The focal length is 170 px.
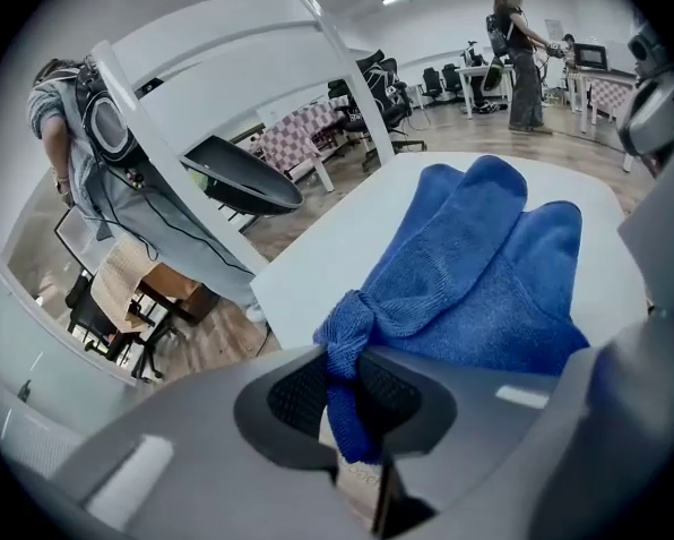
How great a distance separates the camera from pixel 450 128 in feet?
4.913

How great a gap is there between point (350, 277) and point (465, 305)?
0.103 meters

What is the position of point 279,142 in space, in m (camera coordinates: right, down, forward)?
(-0.512, -1.123, 1.237)

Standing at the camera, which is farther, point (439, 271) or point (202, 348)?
point (202, 348)

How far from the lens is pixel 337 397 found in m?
0.097

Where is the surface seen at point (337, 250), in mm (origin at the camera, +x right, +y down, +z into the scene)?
(1, -23, 203)

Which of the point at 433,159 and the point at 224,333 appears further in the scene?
the point at 224,333

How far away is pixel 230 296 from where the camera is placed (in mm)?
647

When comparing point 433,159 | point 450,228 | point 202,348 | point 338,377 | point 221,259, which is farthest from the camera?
point 202,348

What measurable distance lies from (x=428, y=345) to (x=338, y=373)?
0.061 m

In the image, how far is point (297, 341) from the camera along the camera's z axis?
0.483 feet

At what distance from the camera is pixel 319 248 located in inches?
8.68

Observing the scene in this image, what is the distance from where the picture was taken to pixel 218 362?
2.477 feet

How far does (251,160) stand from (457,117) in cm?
328.8

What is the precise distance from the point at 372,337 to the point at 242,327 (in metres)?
0.959

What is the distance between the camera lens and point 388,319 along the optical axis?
0.106 m

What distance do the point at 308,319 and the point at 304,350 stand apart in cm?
6.9

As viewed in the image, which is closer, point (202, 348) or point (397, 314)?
point (397, 314)

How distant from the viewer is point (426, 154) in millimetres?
268

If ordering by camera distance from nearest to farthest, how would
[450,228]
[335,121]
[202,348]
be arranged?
[450,228] → [202,348] → [335,121]

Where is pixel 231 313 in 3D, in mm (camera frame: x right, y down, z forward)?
(-670, 279, 977)

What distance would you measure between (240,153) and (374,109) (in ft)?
1.570

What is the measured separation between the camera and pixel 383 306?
111 mm
